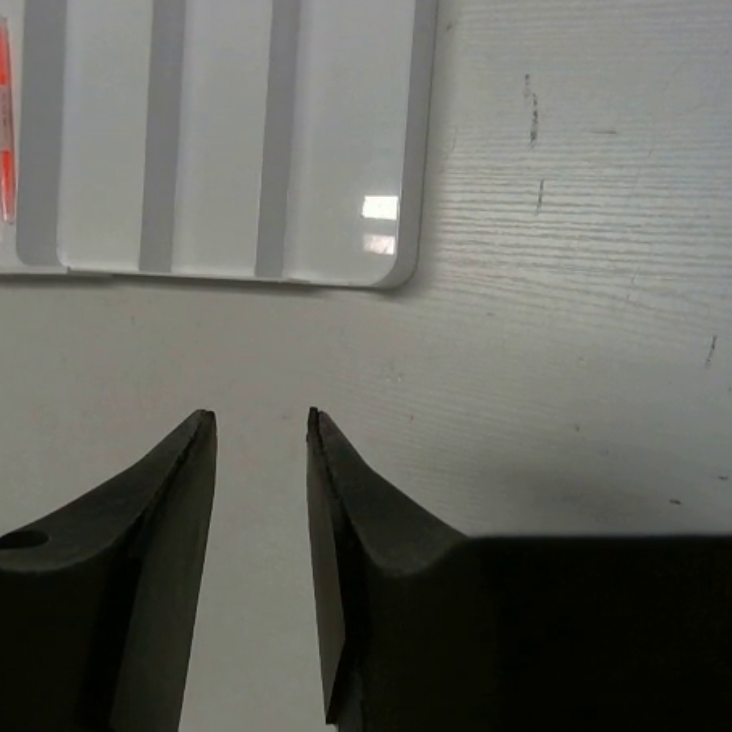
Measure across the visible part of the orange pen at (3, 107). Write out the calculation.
Physical span ≈ 15.3 cm
Opposite edges: (0, 16), (7, 221)
Span in the image = √((7 - 0)² + (221 - 16)²) = 205 px
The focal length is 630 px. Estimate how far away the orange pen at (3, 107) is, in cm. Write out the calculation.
Depth = focal length · physical span / span in the image = 630 · 15.3 / 205 = 47.0 cm
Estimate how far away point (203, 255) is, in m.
0.393
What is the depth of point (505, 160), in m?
0.313
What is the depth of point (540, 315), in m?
0.308
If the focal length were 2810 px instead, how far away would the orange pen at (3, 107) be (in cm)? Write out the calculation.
Depth = focal length · physical span / span in the image = 2810 · 15.3 / 205 = 209.7 cm
